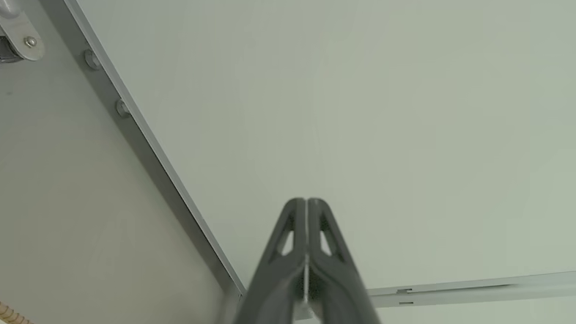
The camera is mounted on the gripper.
### Could you estimate how far the spot at (432,76) is from the camera? A rough figure will do.
0.53 m

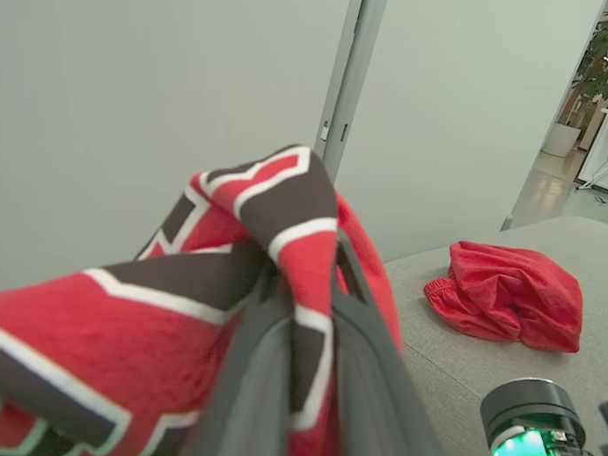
### Could you estimate how far the spot at (294,167) is from the camera? A rough figure will do.
0.09 m

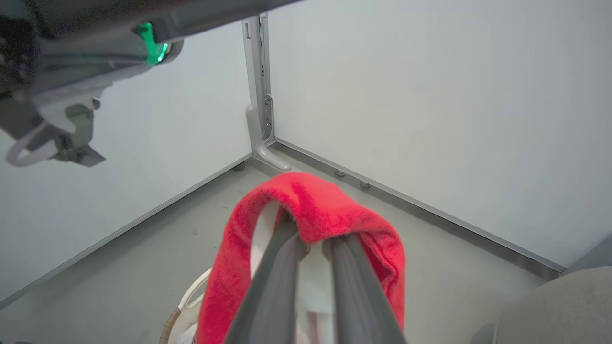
### Could you estimate how far the spot at (237,37) is from the camera? A rough figure will do.
0.58 m

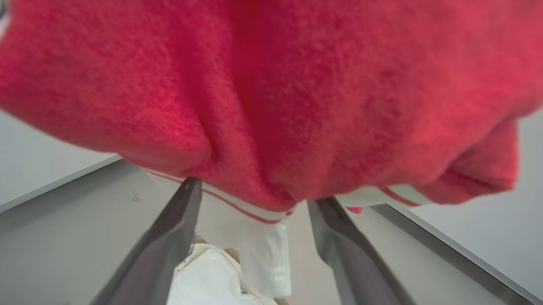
### Could you estimate how far the spot at (239,104) is from the camera? A rough figure will do.
0.08 m

